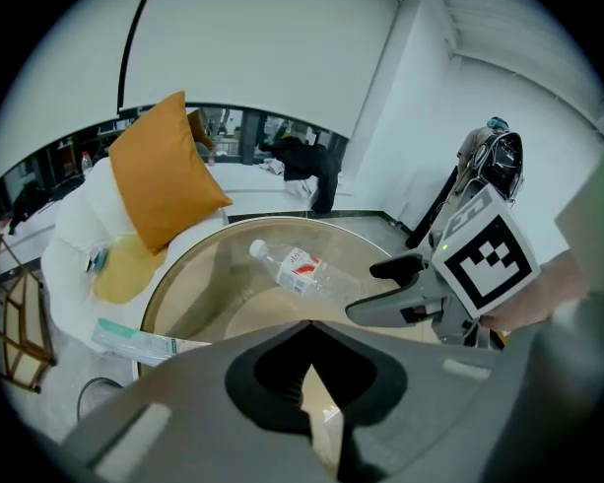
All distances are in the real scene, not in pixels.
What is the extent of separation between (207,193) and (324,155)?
0.913 meters

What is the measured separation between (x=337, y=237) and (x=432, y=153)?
6.751 feet

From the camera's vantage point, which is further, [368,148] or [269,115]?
[368,148]

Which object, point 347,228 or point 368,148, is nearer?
point 368,148

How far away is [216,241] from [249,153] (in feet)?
3.084

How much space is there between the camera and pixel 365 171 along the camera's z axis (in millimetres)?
1326

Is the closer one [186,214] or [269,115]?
[186,214]

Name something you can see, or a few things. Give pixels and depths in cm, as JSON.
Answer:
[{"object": "bottle", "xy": [301, 271], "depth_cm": 21.1}]

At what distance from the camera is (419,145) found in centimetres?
140.2

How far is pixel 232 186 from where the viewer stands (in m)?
0.867

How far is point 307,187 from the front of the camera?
3.435ft

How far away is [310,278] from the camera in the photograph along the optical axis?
20.6 cm

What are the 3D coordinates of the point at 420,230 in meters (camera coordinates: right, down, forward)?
(1.414, -0.147, 1.489)

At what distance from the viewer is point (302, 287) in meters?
0.210

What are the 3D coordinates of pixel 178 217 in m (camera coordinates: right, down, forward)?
(-0.417, -0.084, 0.423)

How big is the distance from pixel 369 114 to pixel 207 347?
164.9 centimetres

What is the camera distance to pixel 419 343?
0.055 meters

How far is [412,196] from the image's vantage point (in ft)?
5.629
